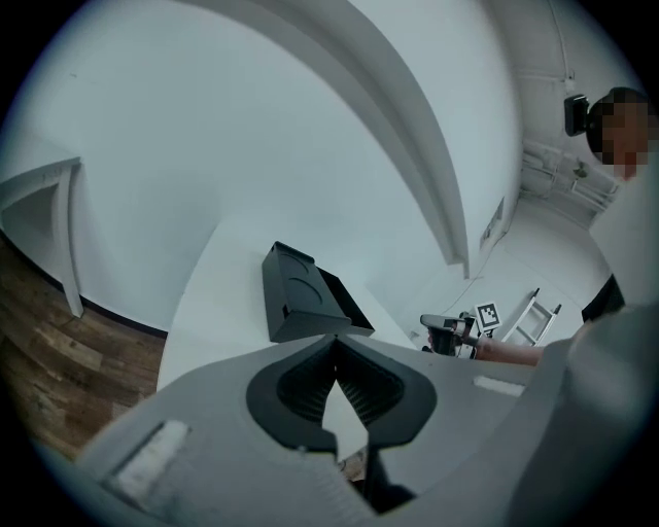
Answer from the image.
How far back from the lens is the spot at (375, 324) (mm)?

About 540 millimetres from the camera.

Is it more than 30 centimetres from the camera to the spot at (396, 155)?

yes

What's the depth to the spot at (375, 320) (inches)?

Around 22.4 inches.

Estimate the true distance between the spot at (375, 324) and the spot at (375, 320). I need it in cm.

About 3.0 centimetres, straight-line.

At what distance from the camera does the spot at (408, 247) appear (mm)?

Close to 829 millimetres.

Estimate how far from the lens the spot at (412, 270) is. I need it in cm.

Looks like 96.6 centimetres.

